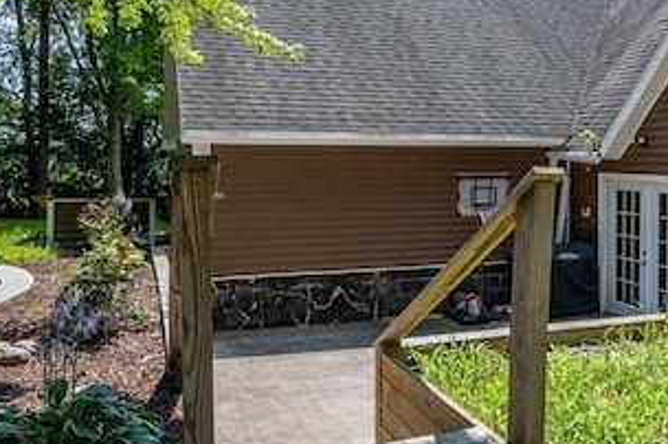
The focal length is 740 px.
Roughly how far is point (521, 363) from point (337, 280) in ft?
22.6

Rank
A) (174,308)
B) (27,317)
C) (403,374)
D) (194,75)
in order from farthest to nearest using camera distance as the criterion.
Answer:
1. (194,75)
2. (27,317)
3. (174,308)
4. (403,374)

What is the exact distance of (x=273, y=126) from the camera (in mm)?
8705

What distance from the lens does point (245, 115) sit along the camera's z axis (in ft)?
28.7

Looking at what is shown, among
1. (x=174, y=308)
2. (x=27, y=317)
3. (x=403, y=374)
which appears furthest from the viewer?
(x=27, y=317)

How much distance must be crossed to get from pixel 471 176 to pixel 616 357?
6124 millimetres

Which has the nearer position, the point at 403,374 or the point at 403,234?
the point at 403,374

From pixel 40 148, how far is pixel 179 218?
20395 mm

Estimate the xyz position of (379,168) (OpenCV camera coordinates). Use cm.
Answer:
(62, -72, 982)

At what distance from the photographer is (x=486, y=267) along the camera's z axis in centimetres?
1035

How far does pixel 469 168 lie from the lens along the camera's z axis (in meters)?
10.2

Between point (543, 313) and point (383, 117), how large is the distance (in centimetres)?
644

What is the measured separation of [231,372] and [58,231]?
7733 millimetres

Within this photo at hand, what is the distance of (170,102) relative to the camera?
1181 cm

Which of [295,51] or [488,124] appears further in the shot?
[488,124]

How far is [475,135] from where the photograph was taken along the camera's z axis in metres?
9.31

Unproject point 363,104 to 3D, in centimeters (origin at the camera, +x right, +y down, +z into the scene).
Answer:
(40, -150, 938)

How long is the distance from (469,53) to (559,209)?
2.68 metres

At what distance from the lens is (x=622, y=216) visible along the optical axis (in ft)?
30.4

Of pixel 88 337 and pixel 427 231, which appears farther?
pixel 427 231

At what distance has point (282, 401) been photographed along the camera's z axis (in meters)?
6.81

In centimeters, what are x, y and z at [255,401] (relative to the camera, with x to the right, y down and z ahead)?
(-66, 157, 685)

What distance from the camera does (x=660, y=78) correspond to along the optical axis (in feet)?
25.9
